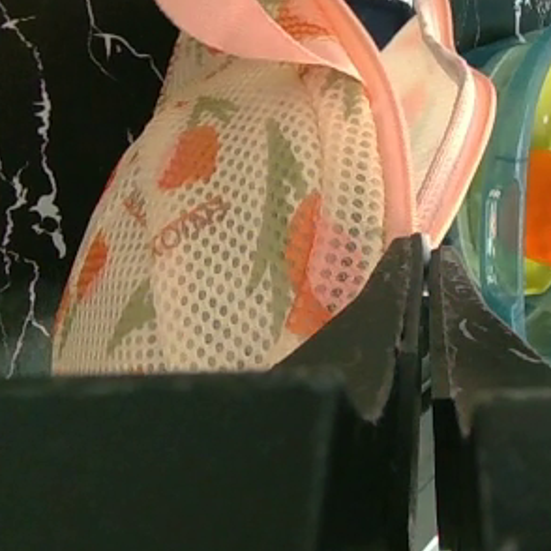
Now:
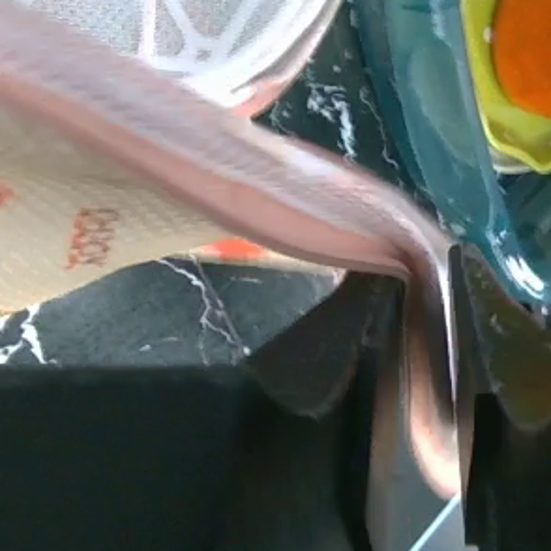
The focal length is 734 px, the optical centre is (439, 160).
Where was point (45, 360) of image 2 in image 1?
hidden
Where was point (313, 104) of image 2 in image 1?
hidden
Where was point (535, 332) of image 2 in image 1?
on the gripper
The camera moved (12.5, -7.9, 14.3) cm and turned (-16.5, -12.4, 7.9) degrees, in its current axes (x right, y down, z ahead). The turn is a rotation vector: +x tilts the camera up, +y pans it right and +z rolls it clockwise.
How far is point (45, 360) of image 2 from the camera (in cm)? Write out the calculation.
Same point in image 1: hidden, so can't triangulate
Estimated depth ≈ 25.5 cm
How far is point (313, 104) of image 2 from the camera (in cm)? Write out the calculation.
Same point in image 1: hidden, so can't triangulate
Estimated depth ≈ 31.6 cm
